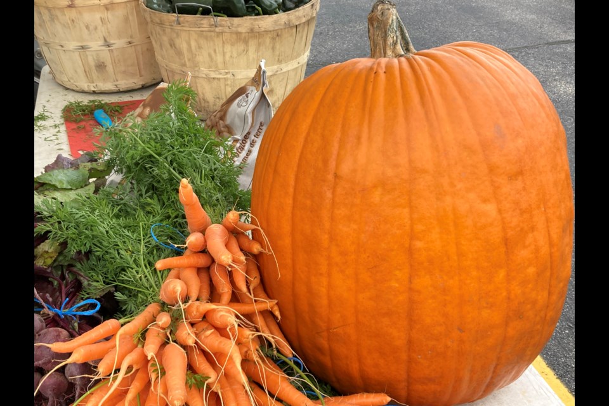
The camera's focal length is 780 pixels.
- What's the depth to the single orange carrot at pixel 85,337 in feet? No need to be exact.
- 3 ft.
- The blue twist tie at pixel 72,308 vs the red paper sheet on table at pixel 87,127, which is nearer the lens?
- The blue twist tie.
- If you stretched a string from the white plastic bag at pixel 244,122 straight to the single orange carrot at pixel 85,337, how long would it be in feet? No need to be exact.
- 2 ft.
